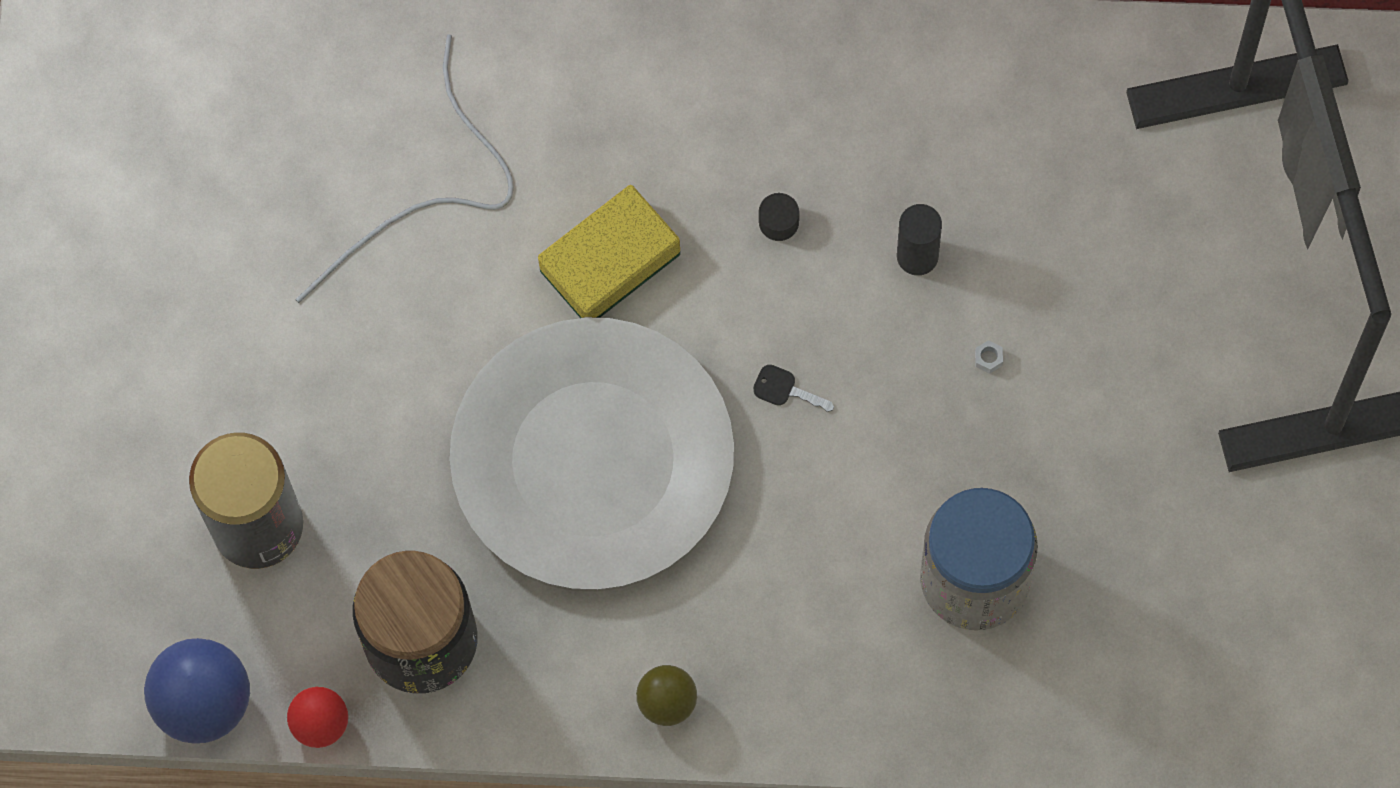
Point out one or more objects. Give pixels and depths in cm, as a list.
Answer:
- cylinder [919,239]: 288.3 cm
- jar [415,622]: 276.5 cm

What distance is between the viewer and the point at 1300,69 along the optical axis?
2.708m

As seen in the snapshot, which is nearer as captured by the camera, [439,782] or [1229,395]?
[1229,395]

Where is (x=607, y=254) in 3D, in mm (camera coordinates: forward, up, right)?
(2922, 101, -67)

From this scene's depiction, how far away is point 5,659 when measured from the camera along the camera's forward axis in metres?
2.869

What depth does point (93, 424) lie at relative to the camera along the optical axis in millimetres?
2922

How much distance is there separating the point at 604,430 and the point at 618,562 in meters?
0.102

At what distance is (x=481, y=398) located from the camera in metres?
2.905

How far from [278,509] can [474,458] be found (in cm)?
16.8

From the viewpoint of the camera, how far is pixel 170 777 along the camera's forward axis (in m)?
3.665

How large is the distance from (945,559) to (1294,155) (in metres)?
0.365

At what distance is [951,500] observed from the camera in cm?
278.0

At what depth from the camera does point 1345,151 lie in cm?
268.8

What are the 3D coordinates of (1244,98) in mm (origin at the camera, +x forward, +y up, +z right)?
(2970, 217, 399)

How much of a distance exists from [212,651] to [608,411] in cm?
33.7

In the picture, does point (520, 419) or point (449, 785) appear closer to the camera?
point (520, 419)

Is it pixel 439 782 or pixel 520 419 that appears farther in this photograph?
pixel 439 782

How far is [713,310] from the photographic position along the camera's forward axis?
2.940 meters
